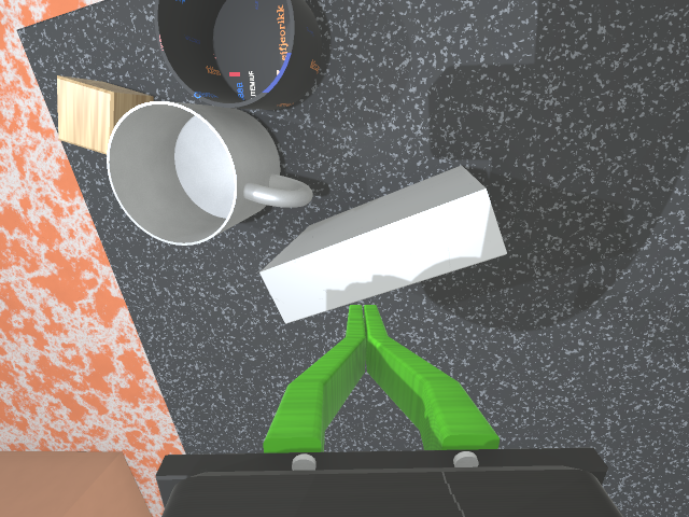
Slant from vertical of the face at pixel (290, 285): 90°
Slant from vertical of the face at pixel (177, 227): 0°
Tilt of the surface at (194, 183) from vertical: 90°
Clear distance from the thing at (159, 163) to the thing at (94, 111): 2.2 cm
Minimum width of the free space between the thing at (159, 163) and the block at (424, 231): 1.8 cm
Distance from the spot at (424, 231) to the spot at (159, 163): 19.0 cm
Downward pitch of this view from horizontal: 68°
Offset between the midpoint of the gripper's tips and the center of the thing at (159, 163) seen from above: 12.4 cm
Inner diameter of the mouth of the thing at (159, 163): 7.5 cm
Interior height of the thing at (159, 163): 6.1 cm
